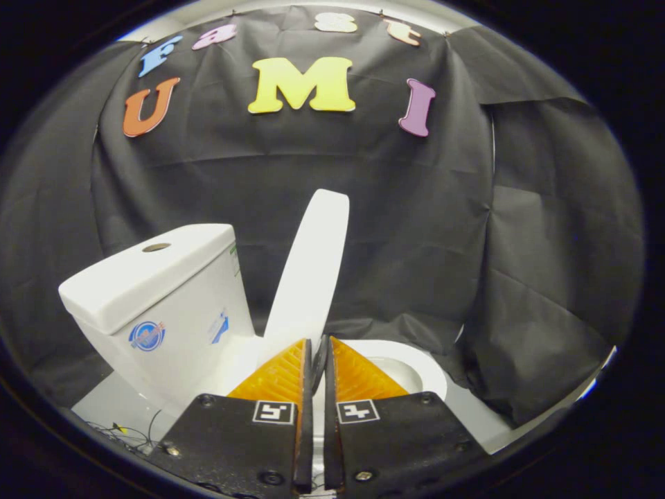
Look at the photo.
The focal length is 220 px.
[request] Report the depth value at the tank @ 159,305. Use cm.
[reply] Maybe 18.8 centimetres.
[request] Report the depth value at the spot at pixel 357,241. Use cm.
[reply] Maybe 97.5 centimetres.
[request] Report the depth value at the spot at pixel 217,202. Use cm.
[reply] Maybe 83.3 centimetres.
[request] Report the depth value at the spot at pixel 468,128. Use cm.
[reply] Maybe 68.2 centimetres.
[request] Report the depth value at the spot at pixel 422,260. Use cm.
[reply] Maybe 100.0 centimetres.
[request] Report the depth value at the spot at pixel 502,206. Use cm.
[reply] Maybe 70.7 centimetres.
